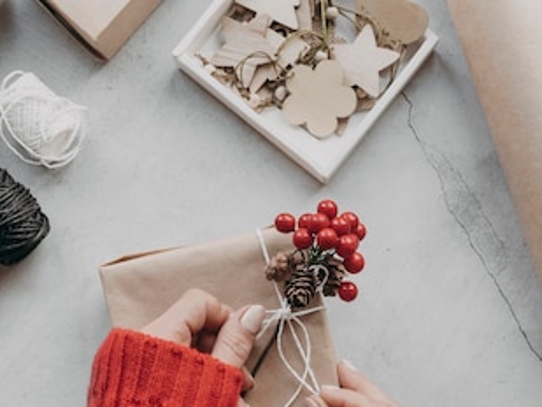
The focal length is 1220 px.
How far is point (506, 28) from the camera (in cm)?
81.6
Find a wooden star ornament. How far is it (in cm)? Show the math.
Pixel: (363, 60)
Edge pixels: (356, 35), (376, 95)
Size in the image = sqrt((376 - 356)**2 + (95 - 35)**2) = 63 px
Physical size ~ 4.4 cm
Depth = focal length * physical size / size in the image = 1220 * 4.4 / 63 = 85.2 cm
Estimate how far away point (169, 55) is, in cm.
88.8
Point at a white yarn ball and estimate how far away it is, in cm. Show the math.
Pixel: (39, 121)
Edge pixels: (2, 79), (74, 157)
Size in the image = sqrt((74 - 2)**2 + (157 - 79)**2) = 106 px
Physical size ~ 7.4 cm
Depth = focal length * physical size / size in the image = 1220 * 7.4 / 106 = 85.2 cm
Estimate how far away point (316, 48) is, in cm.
86.4
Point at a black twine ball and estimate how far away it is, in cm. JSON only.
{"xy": [0, 216], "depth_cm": 83.9}
